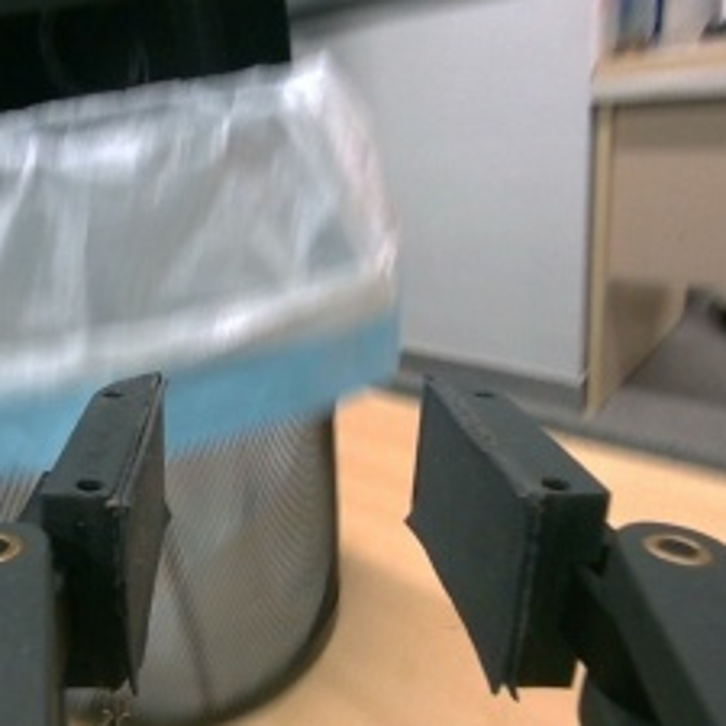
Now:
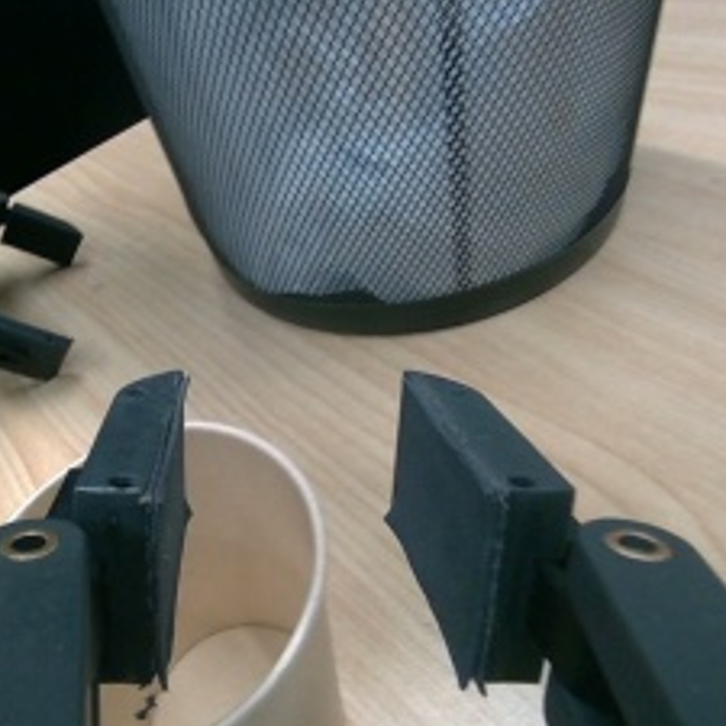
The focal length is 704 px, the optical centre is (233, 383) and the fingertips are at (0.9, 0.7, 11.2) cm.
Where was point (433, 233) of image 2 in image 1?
[181, 672]
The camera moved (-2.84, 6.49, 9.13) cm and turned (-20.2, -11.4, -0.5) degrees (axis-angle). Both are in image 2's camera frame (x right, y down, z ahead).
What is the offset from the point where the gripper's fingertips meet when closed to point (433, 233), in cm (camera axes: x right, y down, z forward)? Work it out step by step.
Match in image 1: (181, 672)
Lens distortion: small
Corrected for the turn = (181, 672) rotated by (20.2, 11.4, 0.5) degrees = (320, 409)
Shift in y = 409 - 233 = 176 px
Pixels from centre = 409 - 383 = 26 px
Depth = (focal length * move down - pixels from centre * move ahead) / shift = (704 * 6.49 - 26 * 9.13) / 176 = (4568.96 - 237.38) / 176 = 4331.58 / 176 = 24.6 cm
Right of the camera = (x - centre x) * depth / focal length = (433 - 233) * 24.6 / 704 = 7.0 cm
Down from the camera = (y - centre y) * depth / focal length = (233 - 383) * 24.6 / 704 = -5.2 cm
Offset = (right, down, depth) - fingertips = (7.0, -5.2, 24.6) - (0.9, 0.7, 11.2) = (6.1, -5.9, 13.4) cm
Would closing now pinch that exact spot? no
